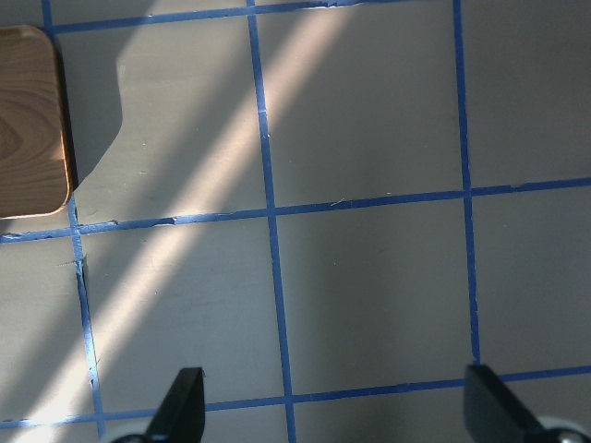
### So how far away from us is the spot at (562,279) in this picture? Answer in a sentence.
In this image, the depth of the spot at (562,279) is roughly 53.5 cm.

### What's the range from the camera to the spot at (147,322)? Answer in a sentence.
In this image, the depth of the spot at (147,322) is roughly 53.5 cm.

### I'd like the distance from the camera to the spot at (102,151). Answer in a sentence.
The spot at (102,151) appears at a camera distance of 51.7 cm.

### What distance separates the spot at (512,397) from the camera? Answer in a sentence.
From where the picture was taken, the spot at (512,397) is about 12.1 cm away.

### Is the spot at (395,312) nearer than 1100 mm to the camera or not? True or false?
True

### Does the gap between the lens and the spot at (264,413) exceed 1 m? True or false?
False

